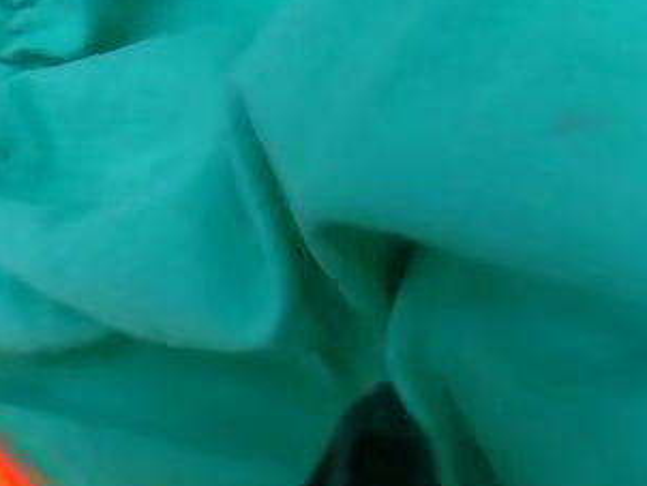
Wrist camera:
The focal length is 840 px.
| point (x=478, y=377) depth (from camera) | 2.6 inches |
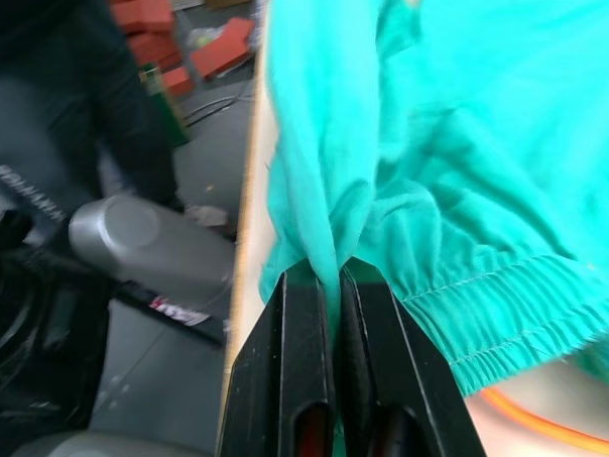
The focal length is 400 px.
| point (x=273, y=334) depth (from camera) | 2.6 inches |
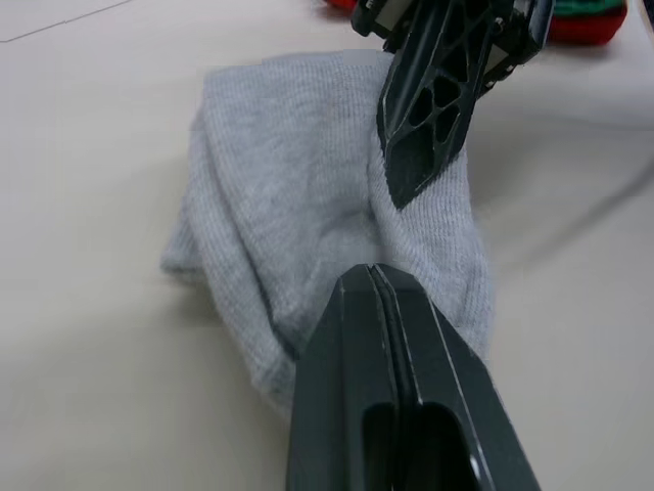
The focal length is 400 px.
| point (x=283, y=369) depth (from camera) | 3.1 inches |
